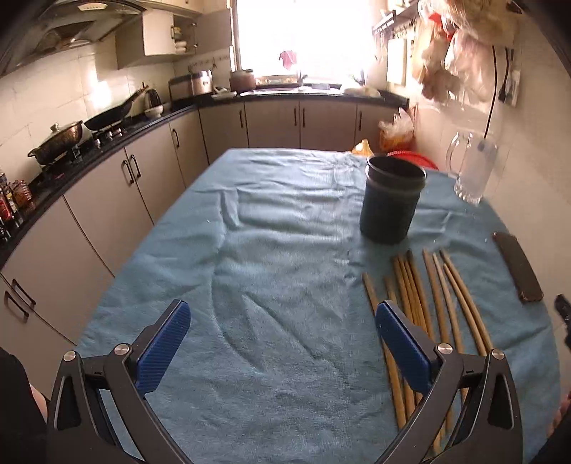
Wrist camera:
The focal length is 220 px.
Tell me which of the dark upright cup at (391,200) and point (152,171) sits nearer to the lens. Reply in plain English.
The nearer one is the dark upright cup at (391,200).
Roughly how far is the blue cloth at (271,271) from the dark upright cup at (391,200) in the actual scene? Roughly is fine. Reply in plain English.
I'd say 17 centimetres.
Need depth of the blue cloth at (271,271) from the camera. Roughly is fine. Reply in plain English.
26 centimetres.
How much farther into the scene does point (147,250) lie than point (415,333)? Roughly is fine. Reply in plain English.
About 21 centimetres.
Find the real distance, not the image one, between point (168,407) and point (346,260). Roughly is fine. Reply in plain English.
My estimate is 26 centimetres.
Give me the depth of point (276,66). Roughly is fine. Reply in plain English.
Its depth is about 156 centimetres.
